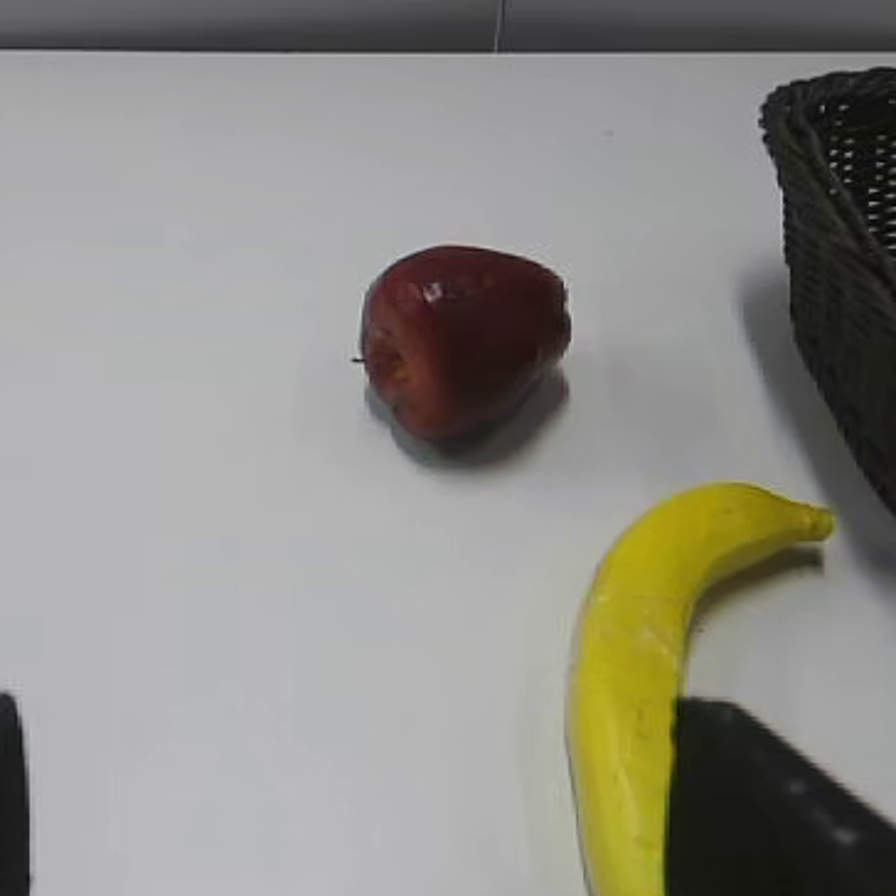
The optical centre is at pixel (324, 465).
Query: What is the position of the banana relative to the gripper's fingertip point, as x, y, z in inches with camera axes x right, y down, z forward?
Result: 5.2, -0.4, 11.6
